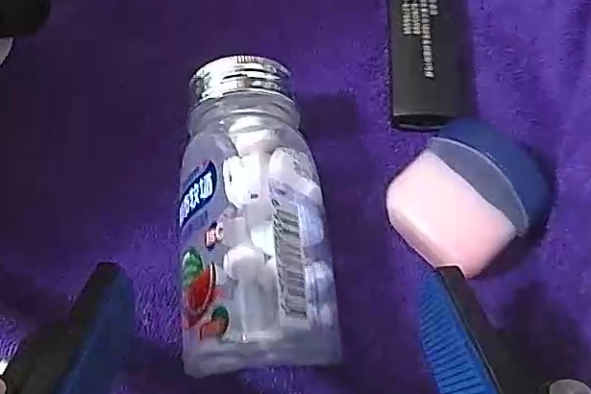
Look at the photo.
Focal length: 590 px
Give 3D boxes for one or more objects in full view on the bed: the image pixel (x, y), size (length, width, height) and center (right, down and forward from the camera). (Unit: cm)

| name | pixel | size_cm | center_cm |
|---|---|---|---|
| clear plastic gum bottle | [258, 288] | [8.1, 3.5, 4.0] | [-1.0, 0.4, 15.3] |

